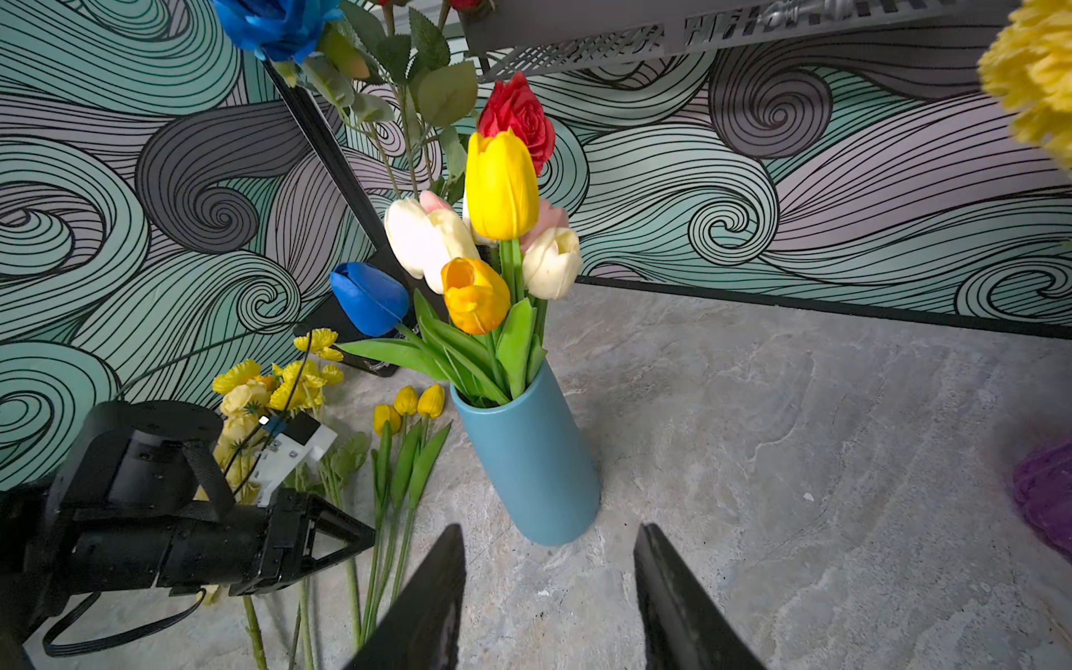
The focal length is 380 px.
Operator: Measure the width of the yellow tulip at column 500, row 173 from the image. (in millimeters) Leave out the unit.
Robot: 32
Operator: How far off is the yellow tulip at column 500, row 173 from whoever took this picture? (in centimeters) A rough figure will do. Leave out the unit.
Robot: 16
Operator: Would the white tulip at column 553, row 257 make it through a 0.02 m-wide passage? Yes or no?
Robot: no
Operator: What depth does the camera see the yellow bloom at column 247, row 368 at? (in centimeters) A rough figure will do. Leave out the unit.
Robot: 54
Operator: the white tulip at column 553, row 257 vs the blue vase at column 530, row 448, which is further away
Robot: blue vase
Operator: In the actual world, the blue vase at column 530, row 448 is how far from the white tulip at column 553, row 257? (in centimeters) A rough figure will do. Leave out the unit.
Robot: 15
